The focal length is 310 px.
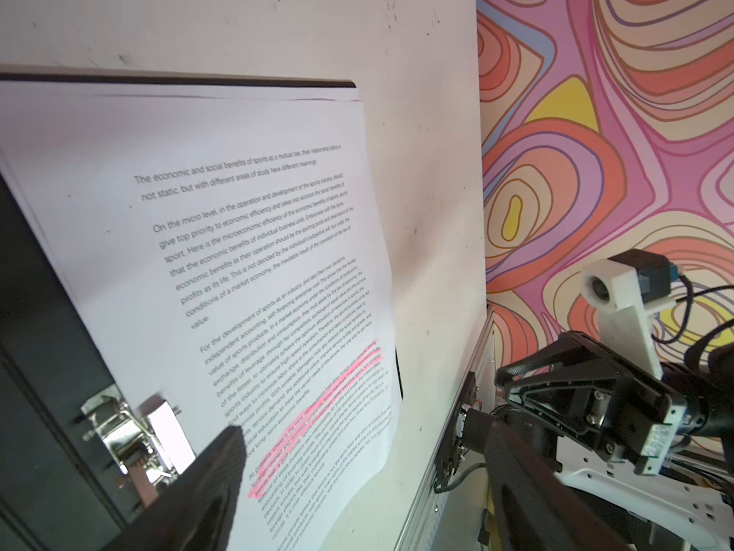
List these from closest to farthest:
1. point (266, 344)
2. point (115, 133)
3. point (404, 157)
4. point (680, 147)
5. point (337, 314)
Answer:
1. point (115, 133)
2. point (266, 344)
3. point (337, 314)
4. point (404, 157)
5. point (680, 147)

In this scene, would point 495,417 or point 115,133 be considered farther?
point 495,417

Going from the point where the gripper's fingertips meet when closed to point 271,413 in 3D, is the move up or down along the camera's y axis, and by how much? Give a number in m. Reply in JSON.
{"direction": "down", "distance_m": 0.032}

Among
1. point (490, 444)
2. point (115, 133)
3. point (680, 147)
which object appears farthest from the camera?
point (680, 147)

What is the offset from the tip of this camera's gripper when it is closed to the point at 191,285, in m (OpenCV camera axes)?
(-0.082, -0.045, 0.053)

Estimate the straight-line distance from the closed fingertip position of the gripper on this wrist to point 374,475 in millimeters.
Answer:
265

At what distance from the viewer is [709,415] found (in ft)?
0.85

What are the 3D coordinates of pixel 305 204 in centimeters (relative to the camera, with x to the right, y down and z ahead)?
(-4.2, -4.5, 20.9)

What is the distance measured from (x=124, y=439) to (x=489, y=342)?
0.75 metres

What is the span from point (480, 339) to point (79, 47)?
2.327 ft

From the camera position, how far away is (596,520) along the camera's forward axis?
0.06 meters

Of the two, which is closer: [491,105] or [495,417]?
[495,417]

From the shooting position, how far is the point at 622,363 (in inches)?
10.24

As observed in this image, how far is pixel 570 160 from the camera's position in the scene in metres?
0.57

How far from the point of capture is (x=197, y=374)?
15.3 centimetres

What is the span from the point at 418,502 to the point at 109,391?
0.43 metres

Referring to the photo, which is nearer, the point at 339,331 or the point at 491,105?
the point at 339,331

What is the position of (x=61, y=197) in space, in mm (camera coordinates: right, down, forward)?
(-110, -26, 107)

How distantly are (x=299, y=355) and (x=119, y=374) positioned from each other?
0.11 m

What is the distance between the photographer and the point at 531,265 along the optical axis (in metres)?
0.69

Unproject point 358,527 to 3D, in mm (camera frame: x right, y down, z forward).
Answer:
(-9, 228, 301)

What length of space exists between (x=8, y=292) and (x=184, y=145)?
8.2 centimetres

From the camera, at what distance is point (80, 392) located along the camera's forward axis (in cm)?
11.5

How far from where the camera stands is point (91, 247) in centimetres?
11.5

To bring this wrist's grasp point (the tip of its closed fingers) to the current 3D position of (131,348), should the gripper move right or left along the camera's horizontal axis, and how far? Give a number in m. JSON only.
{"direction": "left", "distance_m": 0.097}

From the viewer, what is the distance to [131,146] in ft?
0.40

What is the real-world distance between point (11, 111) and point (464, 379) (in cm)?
62.3
